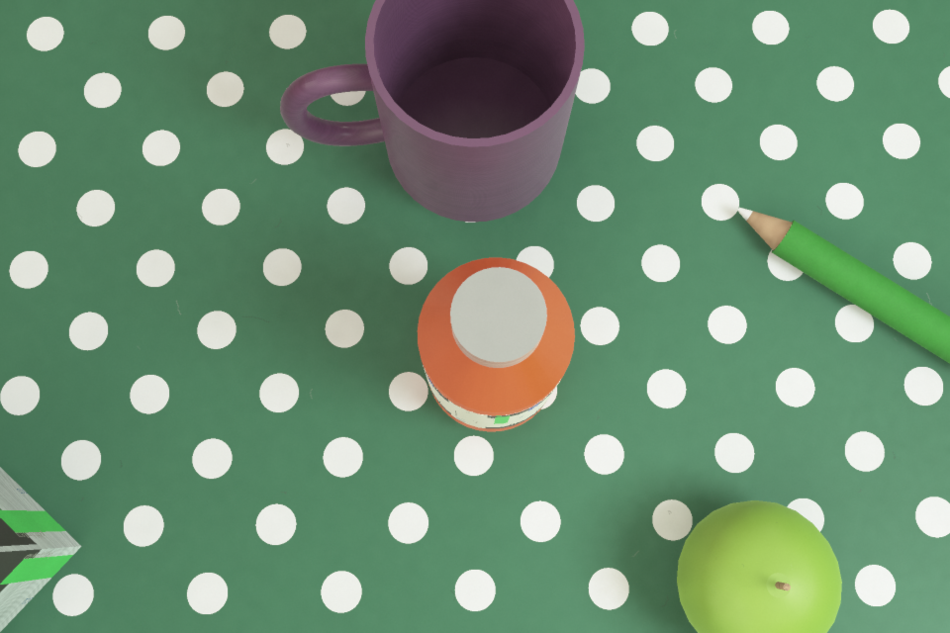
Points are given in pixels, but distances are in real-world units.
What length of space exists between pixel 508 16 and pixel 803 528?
22.6 centimetres

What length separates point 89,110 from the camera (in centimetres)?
46.3

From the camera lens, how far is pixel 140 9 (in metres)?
0.472

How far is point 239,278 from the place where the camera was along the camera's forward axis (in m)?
0.450

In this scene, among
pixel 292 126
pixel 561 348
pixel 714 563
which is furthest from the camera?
pixel 292 126

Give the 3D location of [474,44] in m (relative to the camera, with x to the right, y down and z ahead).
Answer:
(0.000, -0.116, 0.451)

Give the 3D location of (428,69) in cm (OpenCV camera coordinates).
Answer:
(-2.0, -10.8, 46.3)

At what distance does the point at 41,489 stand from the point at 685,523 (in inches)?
10.34

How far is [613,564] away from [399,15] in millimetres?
230

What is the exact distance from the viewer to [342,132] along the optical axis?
432mm

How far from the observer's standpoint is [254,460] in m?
0.435

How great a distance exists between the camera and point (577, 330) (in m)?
0.446

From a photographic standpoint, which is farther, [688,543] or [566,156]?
[566,156]

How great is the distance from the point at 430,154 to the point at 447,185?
3.0 centimetres

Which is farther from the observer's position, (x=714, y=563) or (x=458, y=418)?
(x=458, y=418)

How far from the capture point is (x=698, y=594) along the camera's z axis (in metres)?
0.385

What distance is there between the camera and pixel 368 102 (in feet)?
1.524

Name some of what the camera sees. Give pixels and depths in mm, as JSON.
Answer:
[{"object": "bottle", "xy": [495, 342], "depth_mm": 327}]
